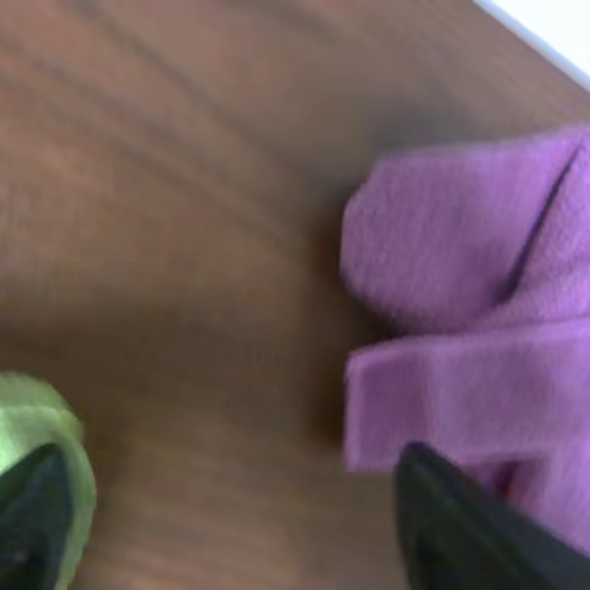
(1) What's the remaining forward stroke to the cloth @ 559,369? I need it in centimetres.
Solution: About 7.3 cm, forward only.
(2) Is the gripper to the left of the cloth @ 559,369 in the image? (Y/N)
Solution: Y
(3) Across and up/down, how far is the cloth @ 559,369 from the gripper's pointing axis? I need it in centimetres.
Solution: Move 10.7 cm to the right and 2.2 cm down.
